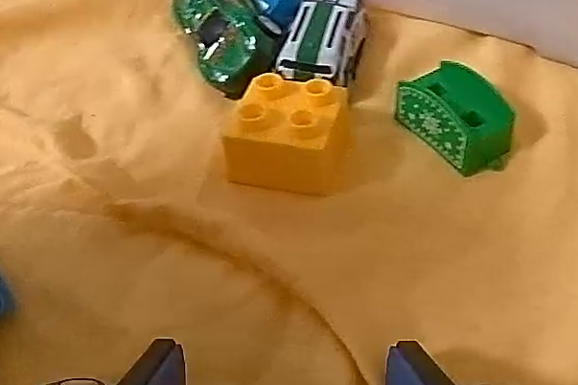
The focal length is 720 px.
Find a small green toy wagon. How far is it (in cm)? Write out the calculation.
Pixel: (453, 120)
Opposite edges: (415, 79), (508, 155)
Size in the image = sqrt((508 - 415)**2 + (155 - 79)**2) = 120 px
Actual size ~ 3.9 cm
Distance = focal length * actual size / size in the image = 720 * 3.9 / 120 = 23.4 cm
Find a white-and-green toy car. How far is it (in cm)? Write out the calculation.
Pixel: (323, 34)
Opposite edges: (291, 27), (361, 47)
Size in the image = sqrt((361 - 291)**2 + (47 - 27)**2) = 73 px
Actual size ~ 2.6 cm
Distance = focal length * actual size / size in the image = 720 * 2.6 / 73 = 25.6 cm
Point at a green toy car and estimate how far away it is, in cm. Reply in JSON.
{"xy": [220, 24], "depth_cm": 25.1}
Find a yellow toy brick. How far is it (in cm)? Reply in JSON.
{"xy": [286, 130], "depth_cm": 21.4}
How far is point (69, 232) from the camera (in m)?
0.21
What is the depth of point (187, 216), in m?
0.21
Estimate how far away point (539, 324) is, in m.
0.18
